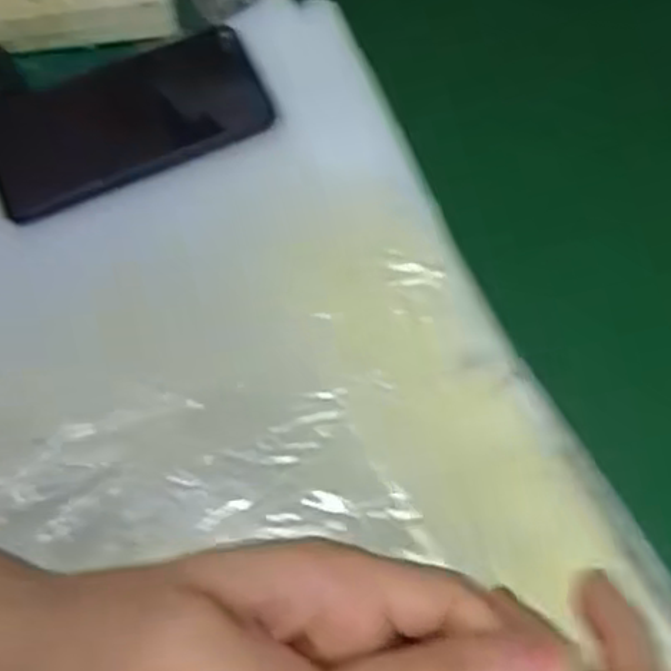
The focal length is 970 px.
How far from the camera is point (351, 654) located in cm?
26.5

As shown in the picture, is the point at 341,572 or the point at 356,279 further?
the point at 356,279

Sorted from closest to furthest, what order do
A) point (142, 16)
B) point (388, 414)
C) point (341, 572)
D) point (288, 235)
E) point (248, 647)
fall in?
point (248, 647)
point (341, 572)
point (388, 414)
point (288, 235)
point (142, 16)

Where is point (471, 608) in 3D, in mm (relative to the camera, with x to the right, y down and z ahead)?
(36, 73, 257)

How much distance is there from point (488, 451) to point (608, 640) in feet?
0.633

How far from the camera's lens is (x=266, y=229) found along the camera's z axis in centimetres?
52.1

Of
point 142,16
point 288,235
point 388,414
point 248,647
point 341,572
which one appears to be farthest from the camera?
point 142,16

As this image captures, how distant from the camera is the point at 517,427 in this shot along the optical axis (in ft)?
1.501

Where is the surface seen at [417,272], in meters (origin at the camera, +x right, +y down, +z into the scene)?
(0.042, -0.032, 0.494)

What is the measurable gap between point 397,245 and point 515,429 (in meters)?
0.115

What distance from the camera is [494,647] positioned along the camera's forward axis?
243 mm

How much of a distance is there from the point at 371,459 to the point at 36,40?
328mm

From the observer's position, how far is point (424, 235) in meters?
0.501

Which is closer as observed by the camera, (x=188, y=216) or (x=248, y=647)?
(x=248, y=647)

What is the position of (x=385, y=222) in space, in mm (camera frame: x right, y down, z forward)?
(27, -59, 507)

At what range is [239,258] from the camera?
51.9 centimetres

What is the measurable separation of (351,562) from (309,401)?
0.215 metres

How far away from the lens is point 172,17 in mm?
572

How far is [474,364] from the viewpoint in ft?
1.548

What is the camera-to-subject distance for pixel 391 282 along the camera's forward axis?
0.498 m

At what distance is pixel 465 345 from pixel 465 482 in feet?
0.226

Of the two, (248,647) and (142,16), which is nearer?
(248,647)

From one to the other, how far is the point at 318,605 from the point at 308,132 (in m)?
0.333
